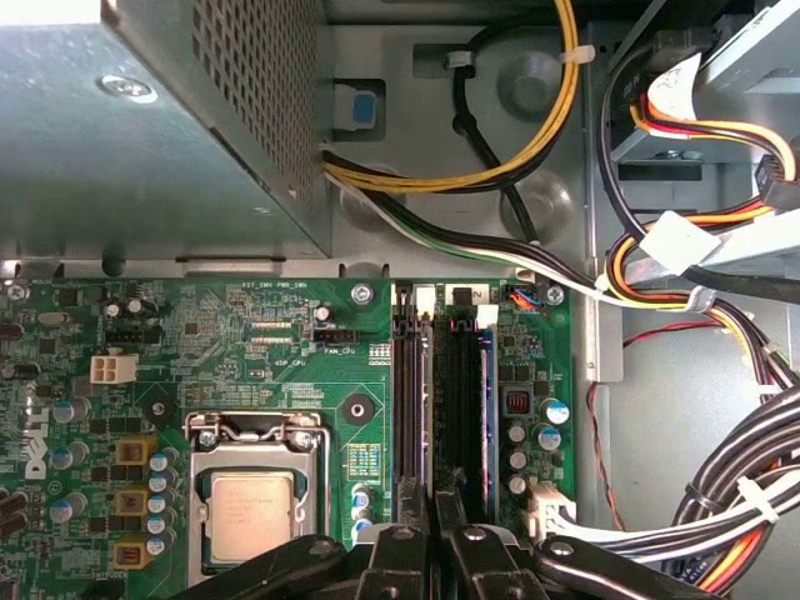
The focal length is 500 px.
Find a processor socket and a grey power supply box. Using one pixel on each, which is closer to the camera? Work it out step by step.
Processor socket: at (256, 505), depth ≈ 17.8 cm
Grey power supply box: at (164, 126), depth ≈ 7.2 cm
Compare the depths: 7.2 < 17.8
Closer to the camera: grey power supply box
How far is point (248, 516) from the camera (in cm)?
17.7
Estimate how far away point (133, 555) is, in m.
0.177
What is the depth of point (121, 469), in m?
0.182
